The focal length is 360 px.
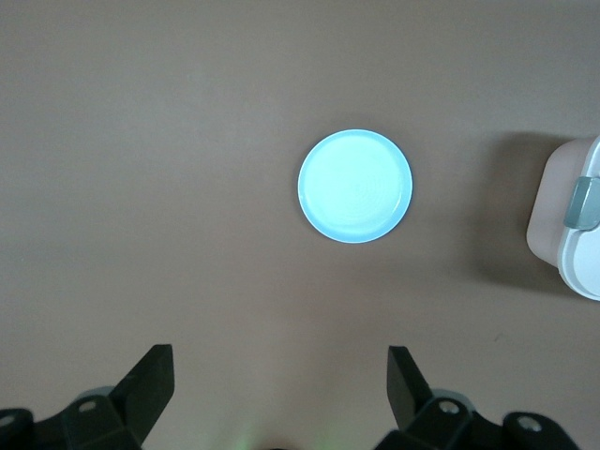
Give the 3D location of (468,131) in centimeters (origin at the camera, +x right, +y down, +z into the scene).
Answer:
(26.8, -15.8, 58.6)

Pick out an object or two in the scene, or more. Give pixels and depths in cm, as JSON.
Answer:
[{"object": "white lidded box", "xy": [574, 218], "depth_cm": 45.0}]

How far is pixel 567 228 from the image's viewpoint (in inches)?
18.04

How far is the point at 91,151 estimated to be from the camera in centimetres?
63.1

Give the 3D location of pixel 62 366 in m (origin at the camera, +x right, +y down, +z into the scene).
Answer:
(-0.472, 0.269, 0.706)

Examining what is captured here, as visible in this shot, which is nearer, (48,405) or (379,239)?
(379,239)

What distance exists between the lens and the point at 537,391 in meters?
0.653

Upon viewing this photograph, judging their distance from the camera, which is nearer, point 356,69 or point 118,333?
point 356,69

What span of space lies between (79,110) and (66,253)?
26.0 cm

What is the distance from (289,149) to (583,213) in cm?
42.0

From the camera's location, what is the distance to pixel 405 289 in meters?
0.637

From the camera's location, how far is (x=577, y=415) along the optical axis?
25.84 inches

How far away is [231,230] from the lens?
2.098 ft

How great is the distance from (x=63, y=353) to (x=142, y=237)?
294 mm

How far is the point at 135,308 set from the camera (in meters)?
0.676

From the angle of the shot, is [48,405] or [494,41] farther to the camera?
[48,405]

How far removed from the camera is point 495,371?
652mm

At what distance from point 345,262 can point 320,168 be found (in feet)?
0.551
